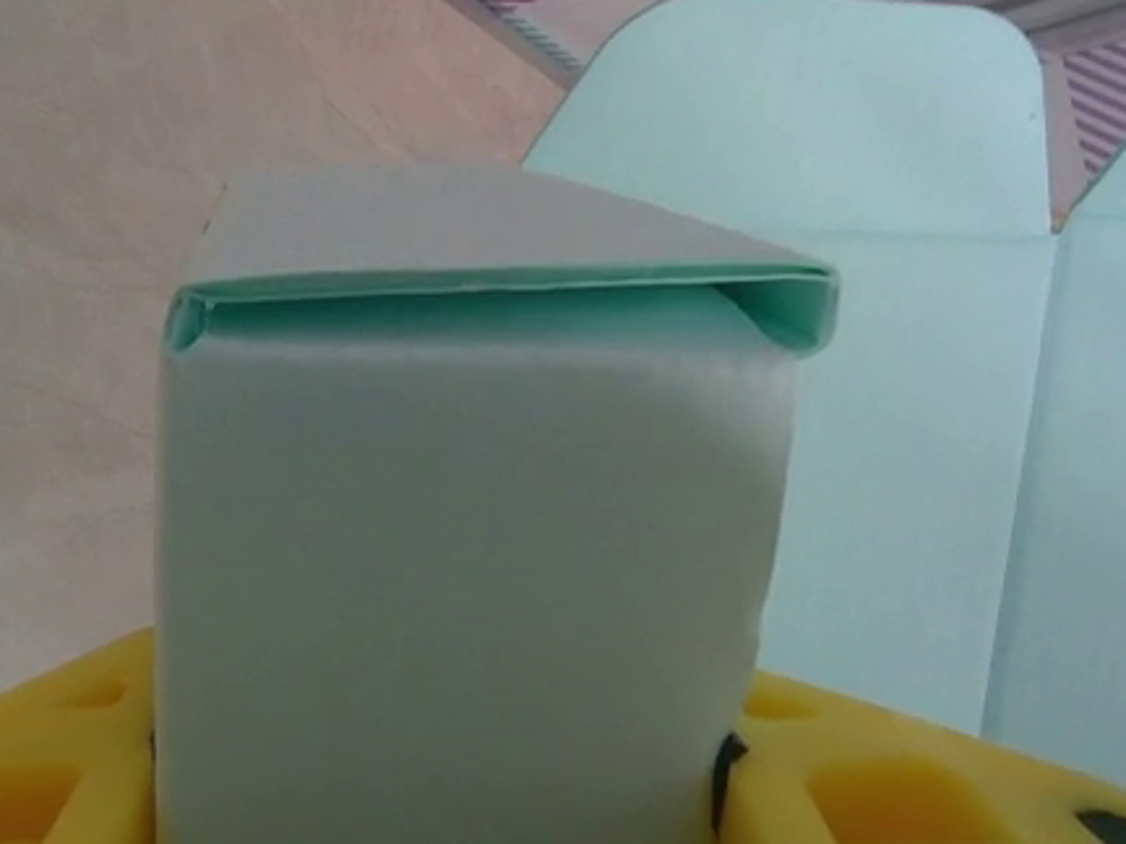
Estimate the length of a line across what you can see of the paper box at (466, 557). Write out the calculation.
Physical span ~ 3.9 cm
Opposite edges: (160, 550), (769, 564)
Apparent span = sqrt((769 - 160)**2 + (564 - 550)**2) = 609 px
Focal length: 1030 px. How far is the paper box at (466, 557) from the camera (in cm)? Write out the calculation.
Depth = focal length * physical span / apparent span = 1030 * 3.9 / 609 = 6.6 cm
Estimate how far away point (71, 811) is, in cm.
6.3
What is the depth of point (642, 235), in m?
0.076
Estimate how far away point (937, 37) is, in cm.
19.1
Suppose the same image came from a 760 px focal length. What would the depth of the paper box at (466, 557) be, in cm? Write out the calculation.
Depth = focal length * physical span / apparent span = 760 * 3.9 / 609 = 4.9 cm
